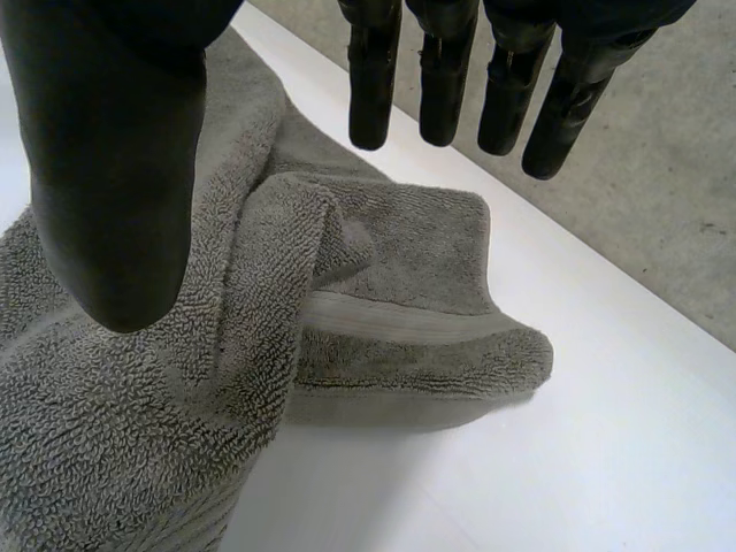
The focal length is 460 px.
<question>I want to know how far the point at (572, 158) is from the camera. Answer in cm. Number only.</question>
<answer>63.3</answer>
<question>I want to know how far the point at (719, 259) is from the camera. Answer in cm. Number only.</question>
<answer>56.8</answer>
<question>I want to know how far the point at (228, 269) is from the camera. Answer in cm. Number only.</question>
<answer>21.5</answer>
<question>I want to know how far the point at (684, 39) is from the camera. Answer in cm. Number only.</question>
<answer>53.2</answer>
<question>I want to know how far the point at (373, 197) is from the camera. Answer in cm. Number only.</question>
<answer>33.6</answer>
